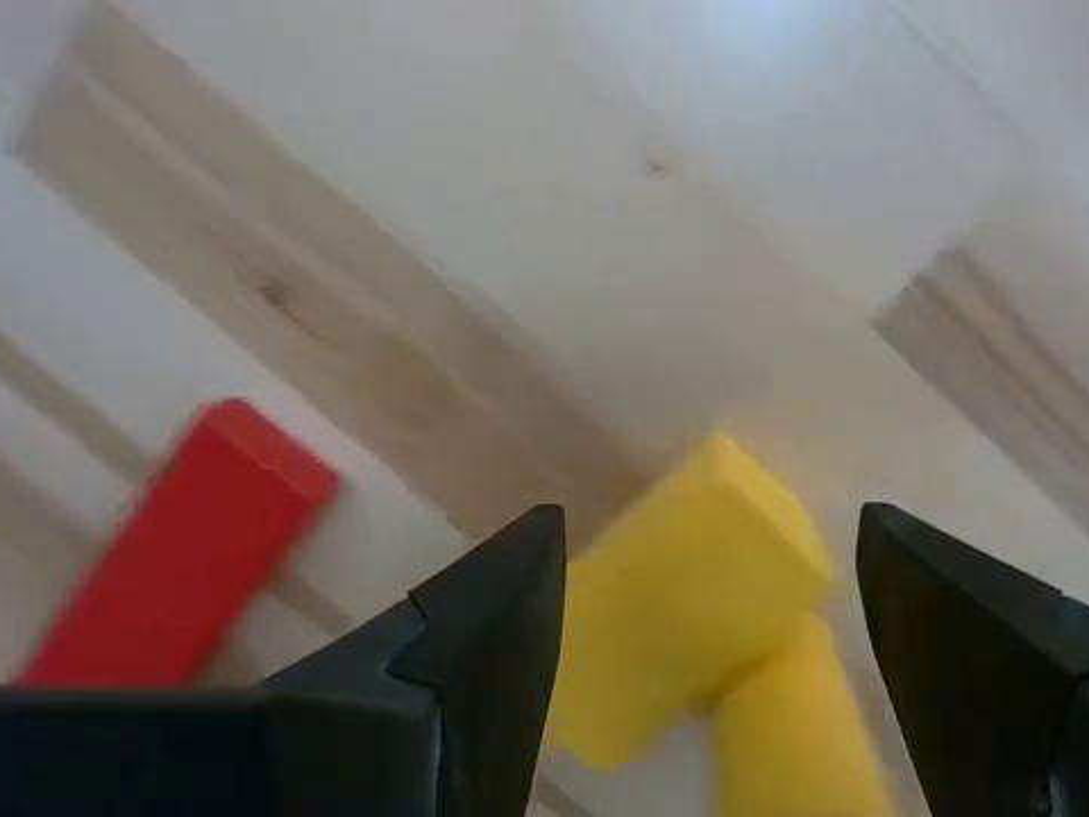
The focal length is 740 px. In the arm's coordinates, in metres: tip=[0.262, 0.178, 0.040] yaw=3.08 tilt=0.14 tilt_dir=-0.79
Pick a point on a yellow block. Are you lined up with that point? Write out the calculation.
Yellow block: at (702, 575)
Where the gripper would land: (712, 496)
Offset right in the image ≈ -0.001 m
Offset up in the image ≈ -0.014 m
Image right, in the arm's axes = (cos(yaw), sin(yaw)) = (cos(3.08), sin(3.08)) = (-0.998, 0.062)
Image up, in the arm's axes = (-sin(yaw), cos(yaw)) = (-0.062, -0.998)
Move = offset right × image right + offset up × image up = -0.001 × (-0.998, 0.062) + (-0.014) × (-0.062, -0.998) = (0.002, 0.014) m
New position = tip + move = (0.262, 0.178) + (0.002, 0.014) = (0.264, 0.192) m
Distance to move = √(0.002² + 0.014²) = 0.014 m
Lined up (within 0.02 m)? 0.014 < 0.02, so yes
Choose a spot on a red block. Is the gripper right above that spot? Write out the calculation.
Red block: at (243, 489)
Where the gripper would land: (712, 496)
Offset right in the image ≈ -0.094 m
Offset up in the image ≈ -0.007 m
Image right, in the arm's axes = (cos(yaw), sin(yaw)) = (cos(3.08), sin(3.08)) = (-0.998, 0.062)
Image up, in the arm's axes = (-sin(yaw), cos(yaw)) = (-0.062, -0.998)
Move = offset right × image right + offset up × image up = -0.094 × (-0.998, 0.062) + (-0.007) × (-0.062, -0.998) = (0.094, 0.001) m
New position = tip + move = (0.262, 0.178) + (0.094, 0.001) = (0.356, 0.179) m
Distance to move = √(0.094² + 0.001²) = 0.094 m
Lined up (within 0.02 m)? 0.094 ≥ 0.02, so no
